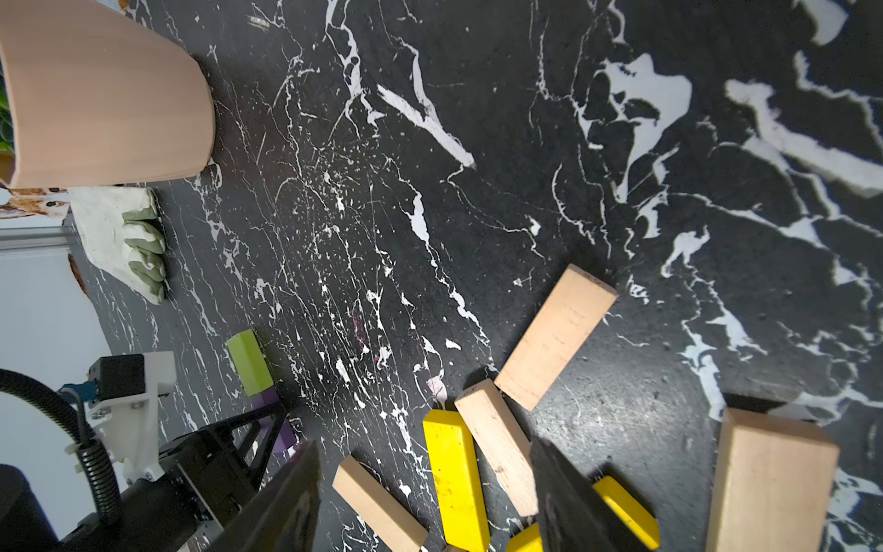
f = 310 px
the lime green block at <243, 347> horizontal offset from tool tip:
left 0.186 metres
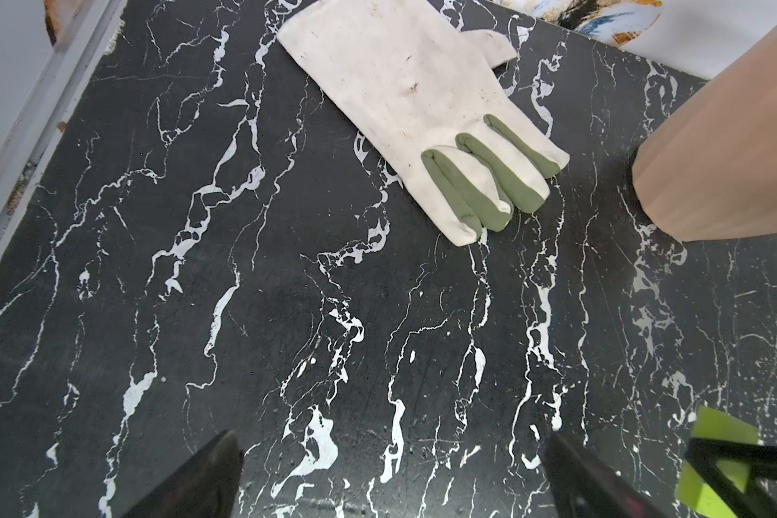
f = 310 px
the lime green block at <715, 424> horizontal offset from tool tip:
right 0.200 metres
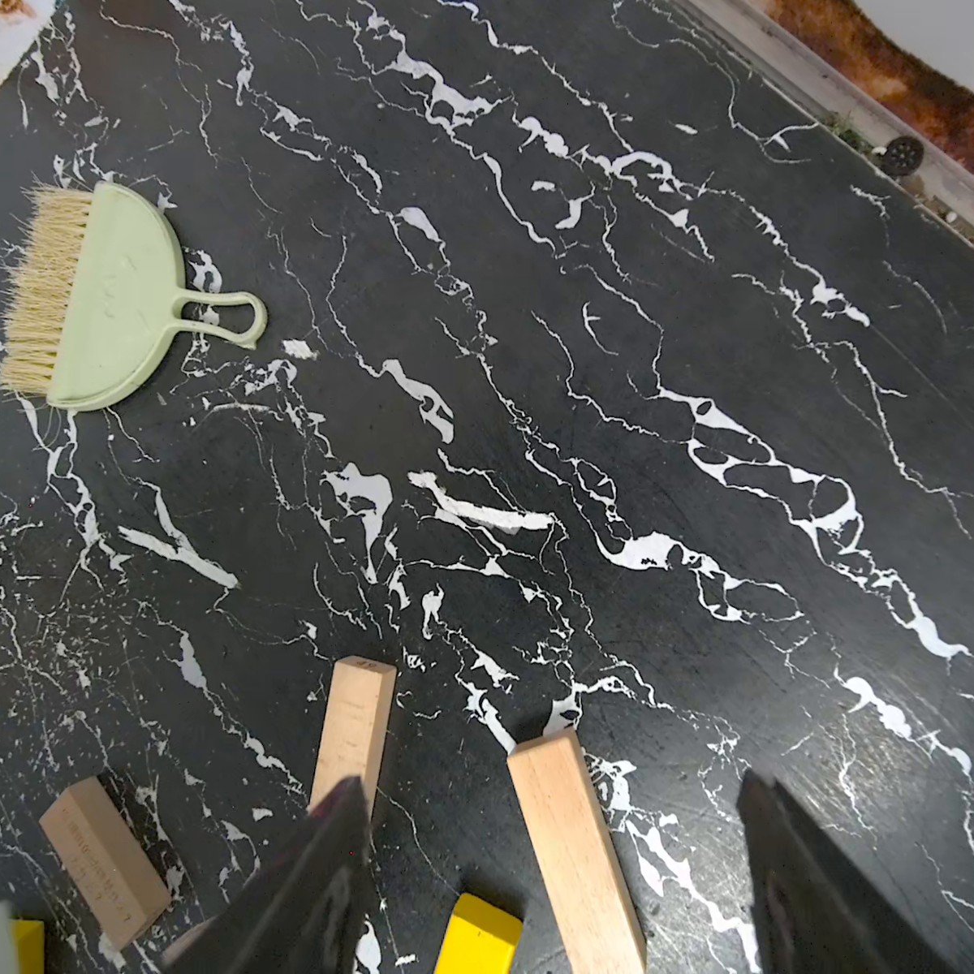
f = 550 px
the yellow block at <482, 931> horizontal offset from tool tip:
left 0.033 metres
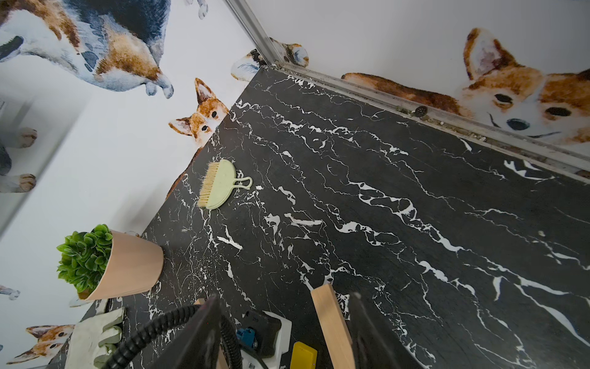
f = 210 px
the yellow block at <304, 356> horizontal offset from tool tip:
right 0.022 metres
